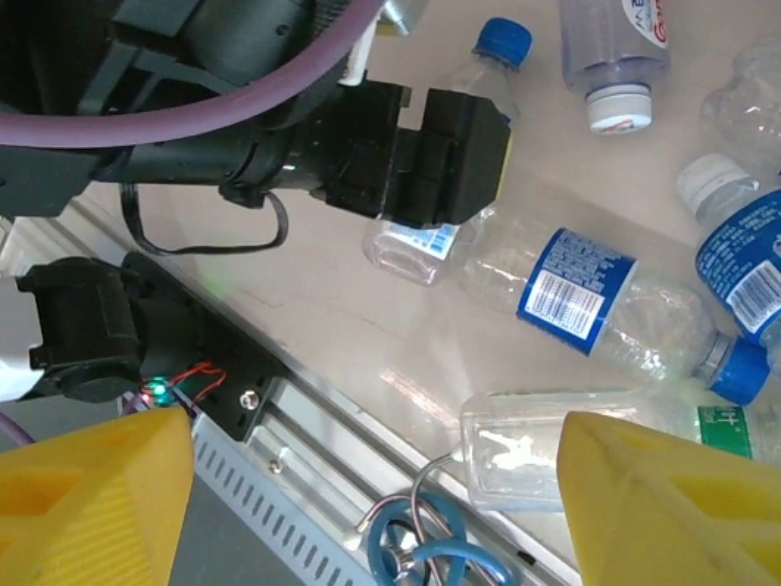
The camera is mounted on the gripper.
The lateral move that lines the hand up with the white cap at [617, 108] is 0.127 metres to the right.
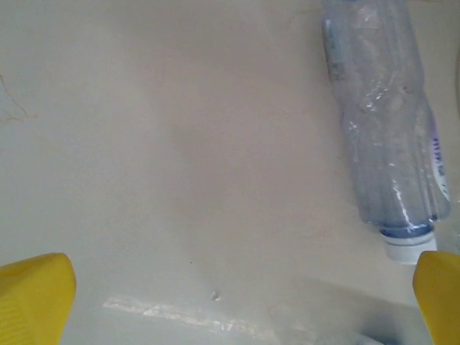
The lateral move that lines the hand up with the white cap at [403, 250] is 0.105 metres to the right.
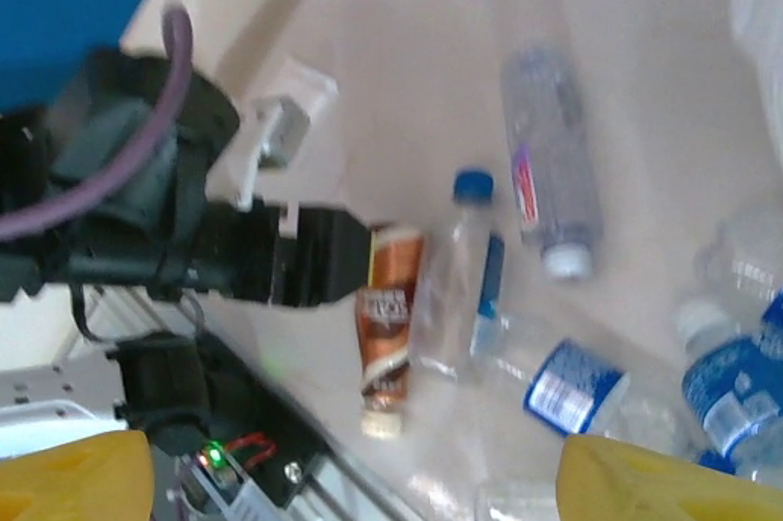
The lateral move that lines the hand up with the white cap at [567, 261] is 0.142 metres to the right.
